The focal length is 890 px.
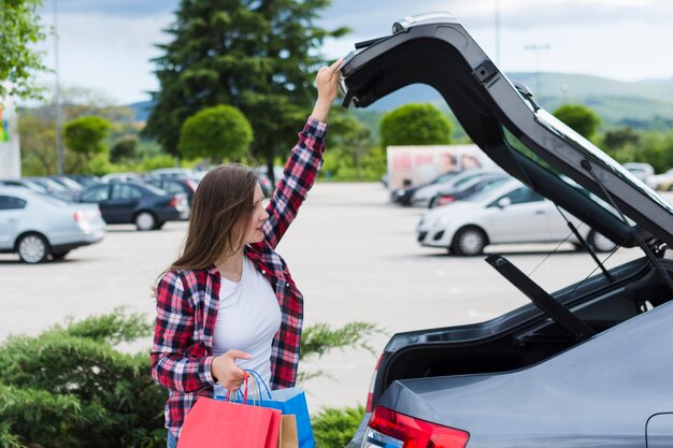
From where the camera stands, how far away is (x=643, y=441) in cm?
189

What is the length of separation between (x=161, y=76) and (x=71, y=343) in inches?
2436

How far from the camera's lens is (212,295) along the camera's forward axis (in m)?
2.58

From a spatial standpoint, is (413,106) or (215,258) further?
(413,106)

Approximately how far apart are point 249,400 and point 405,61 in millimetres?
1045

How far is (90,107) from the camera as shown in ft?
254

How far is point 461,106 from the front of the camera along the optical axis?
2.98 meters

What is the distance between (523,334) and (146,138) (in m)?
64.9

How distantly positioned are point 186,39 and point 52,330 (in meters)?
60.2

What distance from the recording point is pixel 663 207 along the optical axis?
214cm

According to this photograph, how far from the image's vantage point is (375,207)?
36531 millimetres

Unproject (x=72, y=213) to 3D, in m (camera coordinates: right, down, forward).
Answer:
(-5.20, -0.21, 17.62)

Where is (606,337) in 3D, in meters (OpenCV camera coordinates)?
(0.62, 0.26, 2.04)

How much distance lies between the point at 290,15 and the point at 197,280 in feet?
206

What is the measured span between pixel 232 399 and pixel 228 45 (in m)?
62.8

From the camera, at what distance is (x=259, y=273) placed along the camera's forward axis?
2.78m

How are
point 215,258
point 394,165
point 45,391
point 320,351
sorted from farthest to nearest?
point 394,165, point 320,351, point 45,391, point 215,258

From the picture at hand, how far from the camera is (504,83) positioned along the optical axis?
7.21 feet

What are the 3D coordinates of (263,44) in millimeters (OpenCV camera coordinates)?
(-5164, -12775, 63594)

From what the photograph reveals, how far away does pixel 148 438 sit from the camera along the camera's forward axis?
4.52m

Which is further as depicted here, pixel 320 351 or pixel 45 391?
pixel 320 351

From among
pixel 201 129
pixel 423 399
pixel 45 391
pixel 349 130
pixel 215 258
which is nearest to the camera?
pixel 423 399

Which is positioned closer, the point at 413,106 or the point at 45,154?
the point at 413,106
